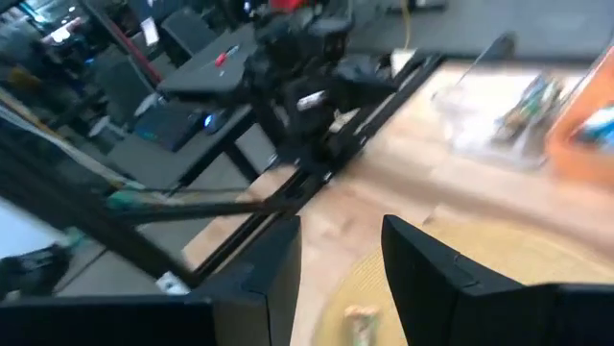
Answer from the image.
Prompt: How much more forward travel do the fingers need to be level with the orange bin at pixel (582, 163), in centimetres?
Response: Around 27.3 cm

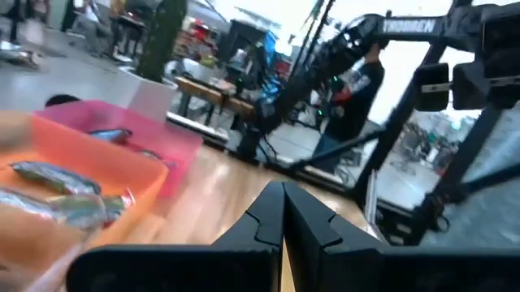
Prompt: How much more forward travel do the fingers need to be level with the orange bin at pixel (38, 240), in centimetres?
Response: Around 10.9 cm

